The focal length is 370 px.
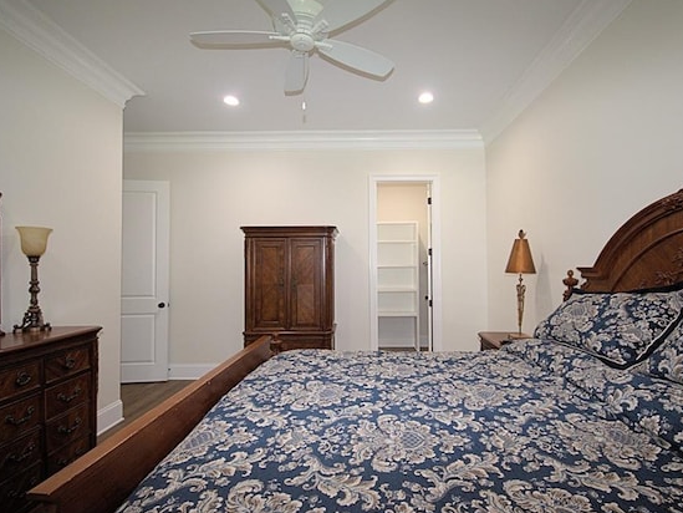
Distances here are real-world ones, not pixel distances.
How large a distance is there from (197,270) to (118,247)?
1.11 m

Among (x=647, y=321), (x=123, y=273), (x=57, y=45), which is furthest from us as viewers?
(x=123, y=273)

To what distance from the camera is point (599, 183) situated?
2.14 metres

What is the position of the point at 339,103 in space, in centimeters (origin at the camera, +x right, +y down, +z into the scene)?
(-1, -140, 341)

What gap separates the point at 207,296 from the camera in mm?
4294

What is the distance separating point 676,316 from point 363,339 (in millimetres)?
3108

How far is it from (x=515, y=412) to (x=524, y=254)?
1934mm

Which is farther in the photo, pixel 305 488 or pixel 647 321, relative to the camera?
pixel 647 321

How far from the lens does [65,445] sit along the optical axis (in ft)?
6.91

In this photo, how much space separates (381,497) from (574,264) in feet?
7.35

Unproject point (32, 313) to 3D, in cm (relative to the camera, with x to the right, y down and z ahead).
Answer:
(-178, 33, 226)

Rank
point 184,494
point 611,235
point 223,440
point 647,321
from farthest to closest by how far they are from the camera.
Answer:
point 611,235
point 647,321
point 223,440
point 184,494

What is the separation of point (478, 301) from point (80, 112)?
3972mm

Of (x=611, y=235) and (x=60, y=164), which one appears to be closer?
(x=611, y=235)

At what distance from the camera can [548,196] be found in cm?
272

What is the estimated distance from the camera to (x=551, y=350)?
1.65 metres

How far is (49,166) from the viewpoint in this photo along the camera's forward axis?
2.56 meters

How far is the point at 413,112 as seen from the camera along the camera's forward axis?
3556 millimetres

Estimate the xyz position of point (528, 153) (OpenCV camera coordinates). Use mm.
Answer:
(1582, -866, 3031)

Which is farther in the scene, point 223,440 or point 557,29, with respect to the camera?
point 557,29

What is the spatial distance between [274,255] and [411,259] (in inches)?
104

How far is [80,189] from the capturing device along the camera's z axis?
2829 mm

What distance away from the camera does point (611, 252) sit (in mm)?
1928
